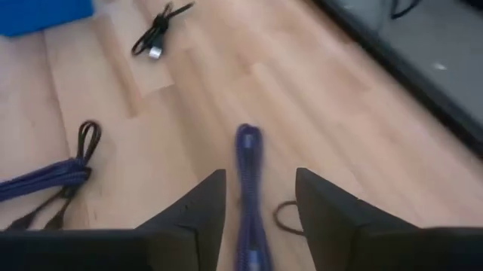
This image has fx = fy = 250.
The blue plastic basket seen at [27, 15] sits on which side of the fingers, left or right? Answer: left
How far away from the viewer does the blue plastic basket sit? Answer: 324mm
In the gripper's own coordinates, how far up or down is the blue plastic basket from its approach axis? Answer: 94mm up
